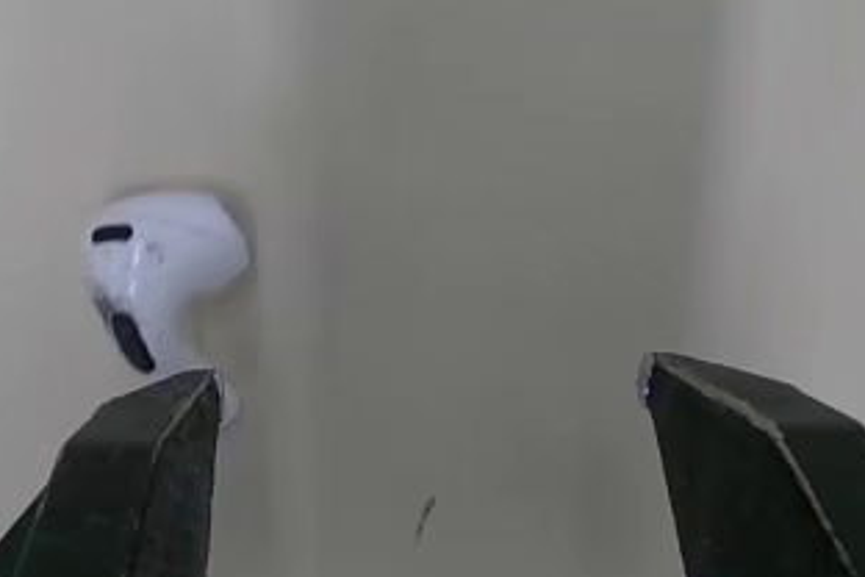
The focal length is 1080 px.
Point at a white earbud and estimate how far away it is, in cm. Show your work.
Position in the image: (164, 251)
Endpoints: (91, 298), (244, 268)
Size in the image = sqrt((244 - 91)^2 + (298 - 268)^2) = 156 px
Real size: about 1.8 cm
Distance = focal length * real size / size in the image = 1080 * 1.8 / 156 = 12.5 cm
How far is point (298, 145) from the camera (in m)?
0.12
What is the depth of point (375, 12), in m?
0.12
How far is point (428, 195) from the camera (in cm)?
12.8
